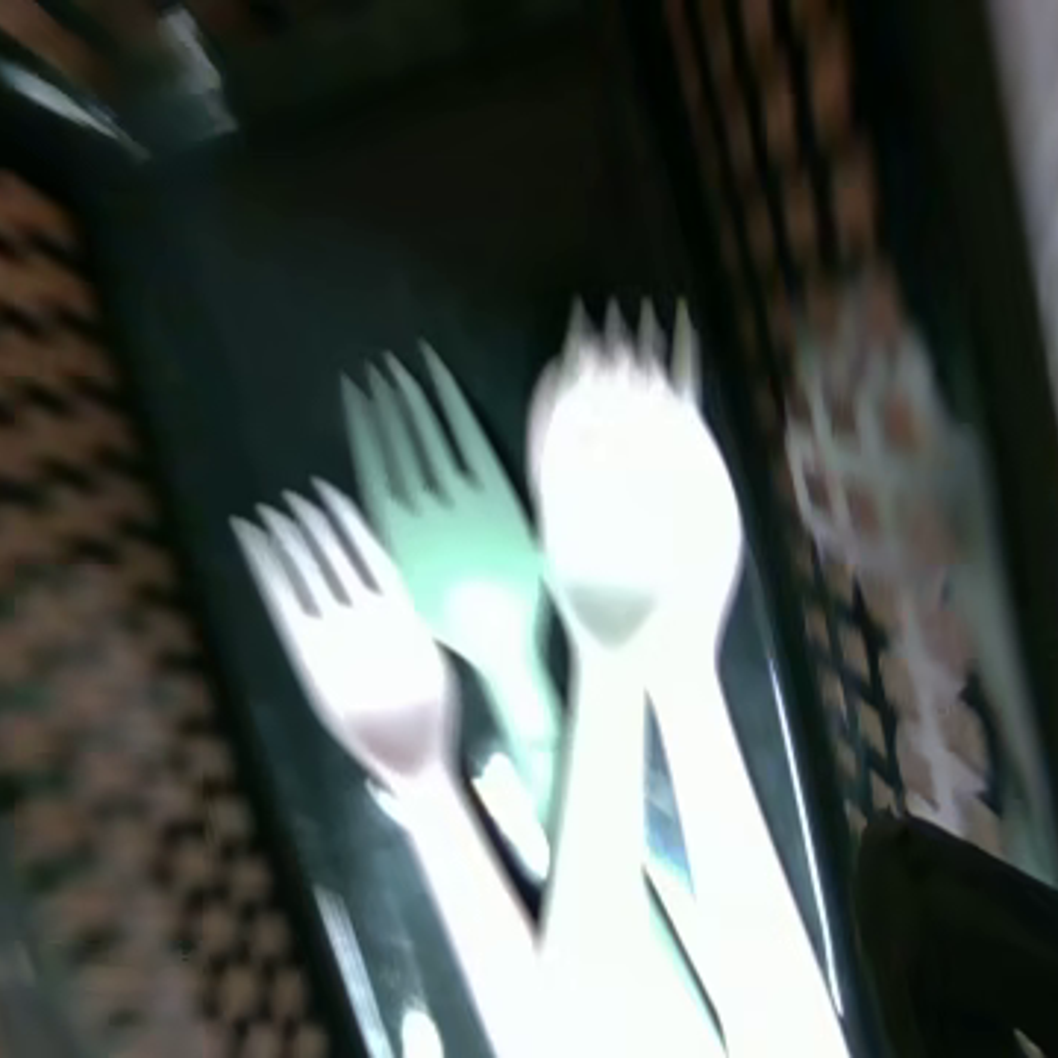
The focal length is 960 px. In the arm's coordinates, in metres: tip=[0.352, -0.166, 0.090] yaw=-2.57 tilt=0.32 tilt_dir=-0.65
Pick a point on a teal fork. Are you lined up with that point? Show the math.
Teal fork: pixel (445, 512)
Where the gripper would land: (446, 633)
Error right in the picture ≈ -0.001 m
Error up in the picture ≈ 0.024 m
Picture right, in the arm's axes = (cos(yaw), sin(yaw)) = (cos(-2.57), sin(-2.57)) = (-0.841, -0.541)
Picture up, in the arm's axes = (-sin(yaw), cos(yaw)) = (0.541, -0.841)
Move = error right · picture right + error up · picture up = -0.001 · (-0.841, -0.541) + 0.024 · (0.541, -0.841) = (0.014, -0.020) m
Goal = tip + move = (0.352, -0.166) + (0.014, -0.020) = (0.366, -0.186) m
Distance to move = √(0.014² + (-0.020)²) = 0.024 m
Lined up (within 0.02 m)? 0.024 ≥ 0.02, so no
